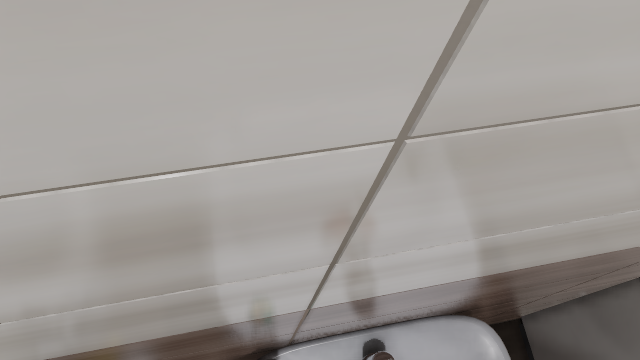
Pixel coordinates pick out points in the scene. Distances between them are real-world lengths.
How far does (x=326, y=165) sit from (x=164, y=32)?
0.422ft

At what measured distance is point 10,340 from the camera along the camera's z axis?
0.519 meters

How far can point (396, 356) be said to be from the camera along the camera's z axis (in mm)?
1125

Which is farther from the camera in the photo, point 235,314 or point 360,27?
point 235,314

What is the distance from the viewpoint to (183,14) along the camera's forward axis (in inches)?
5.90

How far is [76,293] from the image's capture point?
15.96 inches

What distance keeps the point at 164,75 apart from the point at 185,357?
0.881 metres

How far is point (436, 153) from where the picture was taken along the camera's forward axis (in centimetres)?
28.6

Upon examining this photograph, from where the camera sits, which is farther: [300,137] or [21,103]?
[300,137]

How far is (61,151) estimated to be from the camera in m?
0.206

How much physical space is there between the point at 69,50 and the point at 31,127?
46 millimetres

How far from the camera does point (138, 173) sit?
0.778 feet

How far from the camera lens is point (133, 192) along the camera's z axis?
25.5cm

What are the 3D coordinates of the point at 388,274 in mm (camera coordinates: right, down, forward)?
(71, 98, 597)

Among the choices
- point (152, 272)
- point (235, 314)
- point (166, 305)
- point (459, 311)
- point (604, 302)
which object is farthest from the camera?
point (604, 302)

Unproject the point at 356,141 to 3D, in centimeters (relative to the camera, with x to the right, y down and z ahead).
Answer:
(1.6, -1.7, 25.2)

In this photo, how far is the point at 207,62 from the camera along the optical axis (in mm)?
172

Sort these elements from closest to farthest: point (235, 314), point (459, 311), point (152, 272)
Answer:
1. point (152, 272)
2. point (235, 314)
3. point (459, 311)

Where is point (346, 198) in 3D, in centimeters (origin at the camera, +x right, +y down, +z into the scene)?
(1.5, 1.0, 32.5)

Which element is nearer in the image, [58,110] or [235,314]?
[58,110]

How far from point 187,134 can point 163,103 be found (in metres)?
0.026

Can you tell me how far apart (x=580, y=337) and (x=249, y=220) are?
1.556 meters

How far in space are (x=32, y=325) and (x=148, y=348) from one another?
1.001 feet
